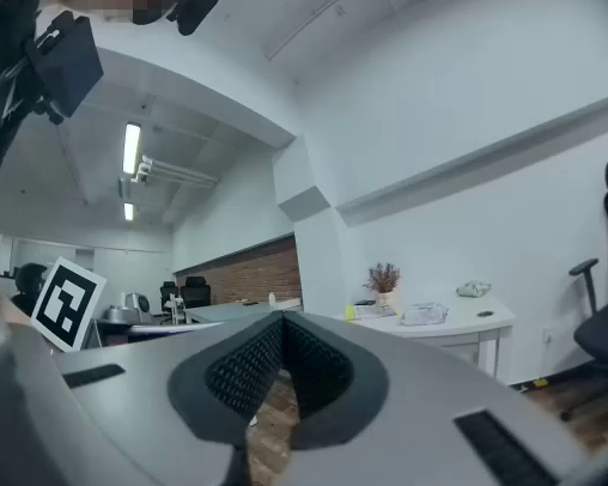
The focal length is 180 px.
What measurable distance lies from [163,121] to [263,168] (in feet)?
6.00

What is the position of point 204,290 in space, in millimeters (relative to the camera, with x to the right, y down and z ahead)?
(-1764, 876, 2922)

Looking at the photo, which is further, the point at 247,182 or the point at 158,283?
the point at 158,283

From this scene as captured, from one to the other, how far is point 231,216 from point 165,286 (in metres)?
3.77

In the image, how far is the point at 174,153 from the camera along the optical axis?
259.5cm

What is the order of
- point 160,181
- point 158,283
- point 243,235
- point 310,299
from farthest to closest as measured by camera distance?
point 158,283 > point 160,181 > point 243,235 > point 310,299

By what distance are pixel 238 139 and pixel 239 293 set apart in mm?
2516

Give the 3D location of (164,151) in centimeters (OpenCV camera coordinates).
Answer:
(-250.0, -163.6, 247.0)

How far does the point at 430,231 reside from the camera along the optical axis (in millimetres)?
1079

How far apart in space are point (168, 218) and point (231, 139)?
3839mm

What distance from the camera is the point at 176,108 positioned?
5.886 feet

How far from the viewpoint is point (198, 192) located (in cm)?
374.5

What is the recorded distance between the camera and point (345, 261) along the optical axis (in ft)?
4.26

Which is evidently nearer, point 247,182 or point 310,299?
point 310,299

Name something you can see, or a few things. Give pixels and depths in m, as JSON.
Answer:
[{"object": "pack", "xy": [423, 313], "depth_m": 0.636}]

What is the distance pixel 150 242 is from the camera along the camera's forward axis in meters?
4.56

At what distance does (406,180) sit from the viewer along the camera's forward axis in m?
1.07

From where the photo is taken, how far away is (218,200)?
9.975ft
